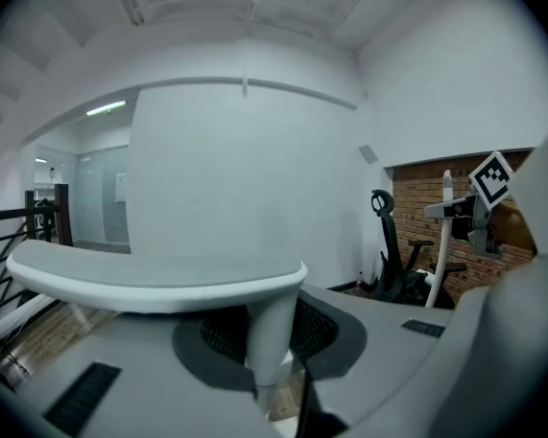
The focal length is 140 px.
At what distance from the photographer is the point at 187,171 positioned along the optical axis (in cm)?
100.1

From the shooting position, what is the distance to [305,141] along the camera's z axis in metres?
1.211

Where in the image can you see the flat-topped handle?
(158, 279)

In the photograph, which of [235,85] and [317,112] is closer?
[235,85]

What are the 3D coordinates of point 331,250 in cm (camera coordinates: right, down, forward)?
(58.9, 32.6, 142.6)

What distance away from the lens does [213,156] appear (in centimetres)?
103.8

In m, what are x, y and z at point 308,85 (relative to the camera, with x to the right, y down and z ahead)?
(0.362, -1.306, 1.092)

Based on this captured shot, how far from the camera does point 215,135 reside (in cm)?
101.5

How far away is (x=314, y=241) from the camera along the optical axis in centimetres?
135.8

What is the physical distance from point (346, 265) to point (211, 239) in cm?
143.2

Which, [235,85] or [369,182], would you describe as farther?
[369,182]

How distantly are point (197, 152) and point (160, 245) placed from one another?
84.2 centimetres

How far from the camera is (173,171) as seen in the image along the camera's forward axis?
0.969 meters

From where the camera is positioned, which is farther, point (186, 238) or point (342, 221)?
point (342, 221)

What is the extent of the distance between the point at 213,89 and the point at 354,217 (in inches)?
73.12

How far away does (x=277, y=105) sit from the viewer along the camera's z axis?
1.103 meters

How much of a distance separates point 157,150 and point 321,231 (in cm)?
163.1

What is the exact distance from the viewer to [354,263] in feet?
5.054
